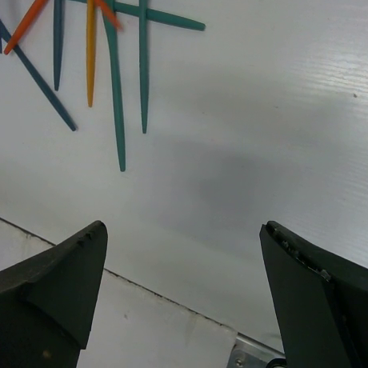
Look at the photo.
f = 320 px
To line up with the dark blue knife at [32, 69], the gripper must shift left.
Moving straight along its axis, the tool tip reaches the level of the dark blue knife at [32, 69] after 231mm.
